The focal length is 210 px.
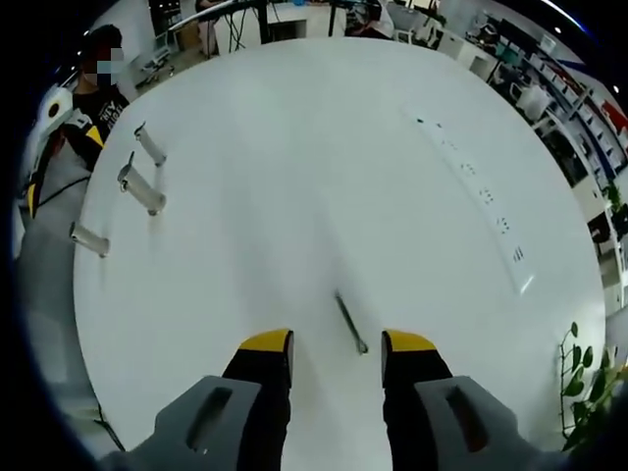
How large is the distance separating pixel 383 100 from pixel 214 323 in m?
0.344

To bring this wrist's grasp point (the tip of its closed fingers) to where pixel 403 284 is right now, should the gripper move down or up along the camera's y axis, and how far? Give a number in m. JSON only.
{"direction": "up", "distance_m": 0.026}

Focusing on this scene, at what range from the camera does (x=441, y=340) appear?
0.142 m

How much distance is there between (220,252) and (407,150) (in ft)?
0.732

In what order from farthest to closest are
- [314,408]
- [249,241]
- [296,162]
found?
[296,162] > [249,241] > [314,408]

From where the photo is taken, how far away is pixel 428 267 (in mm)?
165

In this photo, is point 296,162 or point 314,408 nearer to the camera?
point 314,408

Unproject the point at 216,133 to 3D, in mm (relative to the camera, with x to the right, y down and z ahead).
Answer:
(-138, -133, 209)

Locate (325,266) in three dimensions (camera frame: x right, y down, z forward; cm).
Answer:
(-0.1, 2.0, 16.0)

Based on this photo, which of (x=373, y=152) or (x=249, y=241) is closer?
(x=249, y=241)

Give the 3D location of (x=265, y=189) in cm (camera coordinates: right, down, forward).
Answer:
(-5.6, -4.6, 18.2)

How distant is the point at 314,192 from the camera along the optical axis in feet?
0.602

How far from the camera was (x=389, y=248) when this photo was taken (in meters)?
0.169

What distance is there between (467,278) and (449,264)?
25 mm

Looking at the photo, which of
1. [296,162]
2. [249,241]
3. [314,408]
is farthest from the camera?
[296,162]

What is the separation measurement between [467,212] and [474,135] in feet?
0.595

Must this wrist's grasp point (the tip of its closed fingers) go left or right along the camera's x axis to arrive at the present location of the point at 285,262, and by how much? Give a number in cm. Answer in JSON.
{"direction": "left", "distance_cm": 3.6}

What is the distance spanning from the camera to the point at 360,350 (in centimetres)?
13.8

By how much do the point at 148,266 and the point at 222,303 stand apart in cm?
9.5

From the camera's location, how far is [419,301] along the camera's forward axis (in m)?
0.154

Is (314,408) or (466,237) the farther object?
(466,237)

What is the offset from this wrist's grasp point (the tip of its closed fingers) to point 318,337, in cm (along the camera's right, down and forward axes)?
(-1.0, 0.9, 1.5)

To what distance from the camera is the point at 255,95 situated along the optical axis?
0.243m

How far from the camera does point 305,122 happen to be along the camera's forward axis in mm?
220

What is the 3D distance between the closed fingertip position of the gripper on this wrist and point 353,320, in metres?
0.026

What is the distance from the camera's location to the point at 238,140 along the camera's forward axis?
0.672ft

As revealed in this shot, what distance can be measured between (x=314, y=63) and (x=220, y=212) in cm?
35.2
